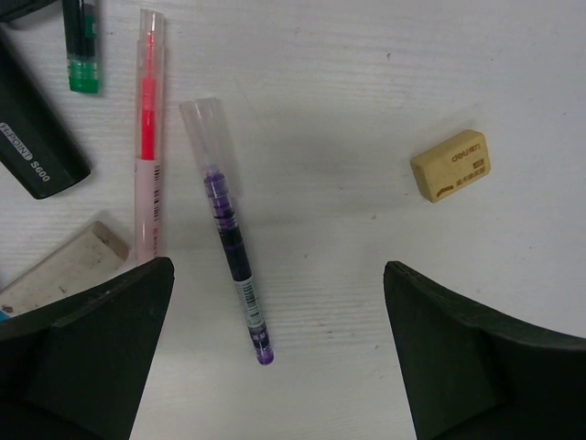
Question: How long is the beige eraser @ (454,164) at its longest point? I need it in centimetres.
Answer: 3 cm

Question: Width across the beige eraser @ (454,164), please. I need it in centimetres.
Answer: 2 cm

